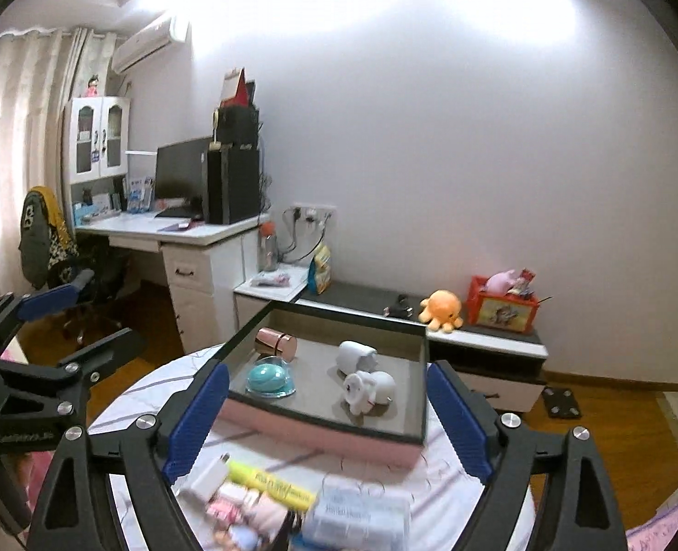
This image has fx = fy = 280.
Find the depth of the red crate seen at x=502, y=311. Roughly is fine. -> Its depth is about 111 centimeters.
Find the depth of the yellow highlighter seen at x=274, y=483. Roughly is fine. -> Its depth is about 22 centimeters.
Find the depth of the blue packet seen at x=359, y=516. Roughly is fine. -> Its depth is about 18 centimeters.
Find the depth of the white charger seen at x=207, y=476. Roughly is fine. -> Its depth is about 20 centimeters.
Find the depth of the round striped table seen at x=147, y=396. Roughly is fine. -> Its depth is about 31 centimeters.
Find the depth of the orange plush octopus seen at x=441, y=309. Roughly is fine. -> Its depth is about 111 centimeters.
